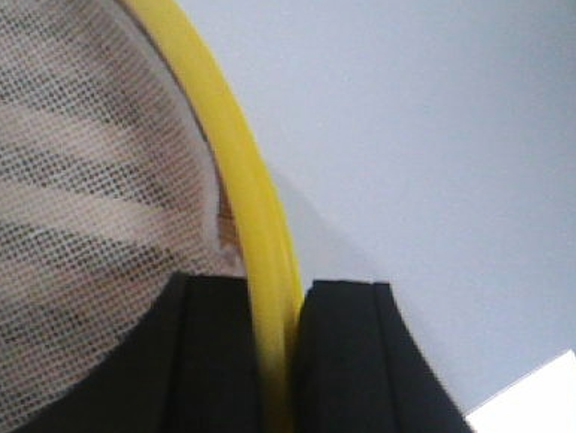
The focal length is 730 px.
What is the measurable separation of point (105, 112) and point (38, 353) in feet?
0.161

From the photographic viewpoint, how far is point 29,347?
145 mm

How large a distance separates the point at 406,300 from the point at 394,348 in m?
0.149

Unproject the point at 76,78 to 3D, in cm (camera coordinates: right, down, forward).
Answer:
(-4.3, -2.8, 14.8)

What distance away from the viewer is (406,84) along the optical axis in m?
0.255

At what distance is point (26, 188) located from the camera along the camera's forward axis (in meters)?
0.147

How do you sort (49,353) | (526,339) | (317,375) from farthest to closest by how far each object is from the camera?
1. (526,339)
2. (49,353)
3. (317,375)

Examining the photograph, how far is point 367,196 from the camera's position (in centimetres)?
24.8

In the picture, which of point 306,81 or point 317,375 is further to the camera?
point 306,81

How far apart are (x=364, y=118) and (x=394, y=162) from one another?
0.060 ft

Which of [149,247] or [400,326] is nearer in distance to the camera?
[400,326]

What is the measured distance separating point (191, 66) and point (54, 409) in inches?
2.06

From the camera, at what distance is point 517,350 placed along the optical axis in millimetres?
244

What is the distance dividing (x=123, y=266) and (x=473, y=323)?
13.9 centimetres

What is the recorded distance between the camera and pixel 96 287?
0.145 metres

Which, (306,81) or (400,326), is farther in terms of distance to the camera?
(306,81)

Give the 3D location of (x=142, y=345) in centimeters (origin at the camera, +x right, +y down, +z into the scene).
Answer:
(-1.8, 1.6, 9.3)

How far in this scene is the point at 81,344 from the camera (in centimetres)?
14.4

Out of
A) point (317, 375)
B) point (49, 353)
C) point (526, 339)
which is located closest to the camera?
point (317, 375)

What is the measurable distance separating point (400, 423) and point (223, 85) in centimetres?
5.3

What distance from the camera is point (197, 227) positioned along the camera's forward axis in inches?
5.68

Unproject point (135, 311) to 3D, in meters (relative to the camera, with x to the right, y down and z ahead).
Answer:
(-0.030, 0.018, 0.145)

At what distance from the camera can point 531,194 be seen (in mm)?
252
